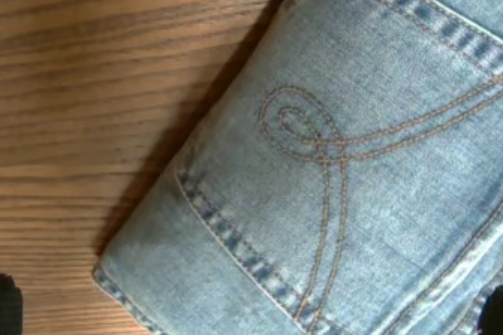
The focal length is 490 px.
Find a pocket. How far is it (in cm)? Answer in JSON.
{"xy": [370, 145], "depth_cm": 18.1}
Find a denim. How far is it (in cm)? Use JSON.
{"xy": [413, 147], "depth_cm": 18.1}
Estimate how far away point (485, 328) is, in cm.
9.5
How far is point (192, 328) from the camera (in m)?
0.212
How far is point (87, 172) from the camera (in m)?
0.228
